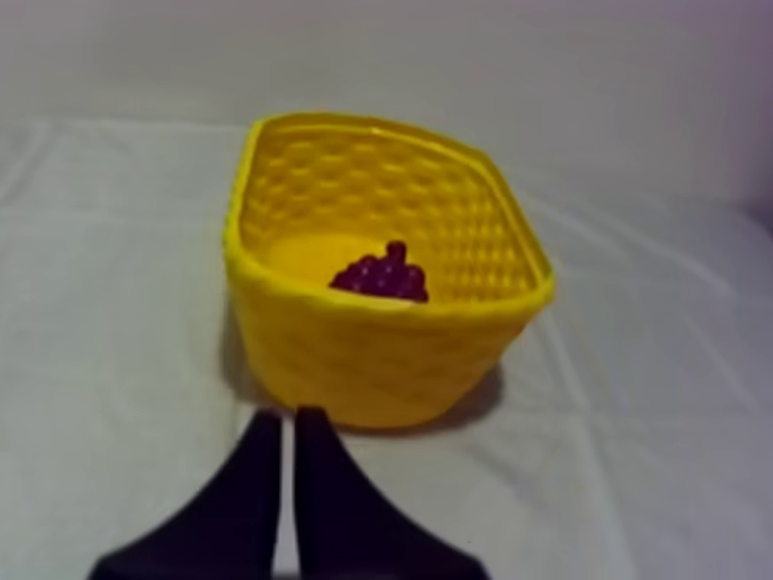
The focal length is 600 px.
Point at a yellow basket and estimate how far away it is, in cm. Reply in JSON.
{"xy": [354, 182], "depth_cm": 46.8}
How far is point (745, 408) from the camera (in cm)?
39.2
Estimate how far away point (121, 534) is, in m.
0.274
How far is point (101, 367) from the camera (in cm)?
35.7
